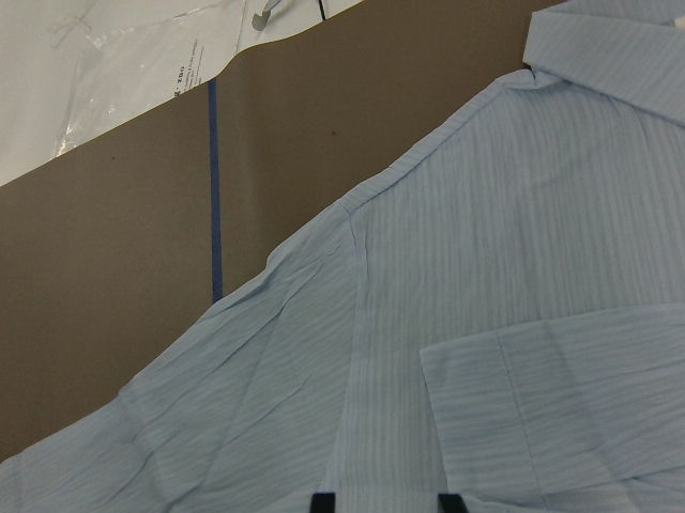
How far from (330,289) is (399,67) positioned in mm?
180

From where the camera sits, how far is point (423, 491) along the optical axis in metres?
0.286

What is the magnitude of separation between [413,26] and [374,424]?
0.300 metres

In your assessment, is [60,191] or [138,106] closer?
[60,191]

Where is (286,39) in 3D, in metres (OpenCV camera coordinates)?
(-0.052, -0.196, 0.448)

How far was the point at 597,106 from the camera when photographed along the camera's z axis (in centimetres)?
30.5

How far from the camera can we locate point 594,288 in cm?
27.6

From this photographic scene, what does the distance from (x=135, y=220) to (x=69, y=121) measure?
41.1cm

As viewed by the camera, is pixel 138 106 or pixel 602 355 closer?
pixel 602 355

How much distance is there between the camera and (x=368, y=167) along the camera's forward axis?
370 mm

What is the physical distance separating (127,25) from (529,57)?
678 millimetres

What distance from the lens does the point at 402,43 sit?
389mm

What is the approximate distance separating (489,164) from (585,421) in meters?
0.165

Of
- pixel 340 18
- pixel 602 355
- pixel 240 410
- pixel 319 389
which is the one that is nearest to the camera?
pixel 602 355

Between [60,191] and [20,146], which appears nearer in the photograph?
[60,191]

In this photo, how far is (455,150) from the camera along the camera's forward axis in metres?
0.341

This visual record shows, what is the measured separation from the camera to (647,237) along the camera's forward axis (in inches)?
10.68

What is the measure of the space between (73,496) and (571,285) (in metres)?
0.417

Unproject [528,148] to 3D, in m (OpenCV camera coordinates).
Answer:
(0.118, -0.069, 0.318)

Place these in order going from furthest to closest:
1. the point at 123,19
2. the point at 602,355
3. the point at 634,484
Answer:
the point at 123,19 → the point at 602,355 → the point at 634,484

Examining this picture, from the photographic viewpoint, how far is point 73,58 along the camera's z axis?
32.29 inches

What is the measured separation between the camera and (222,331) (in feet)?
1.262

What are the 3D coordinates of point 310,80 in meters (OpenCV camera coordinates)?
(-0.028, -0.149, 0.422)
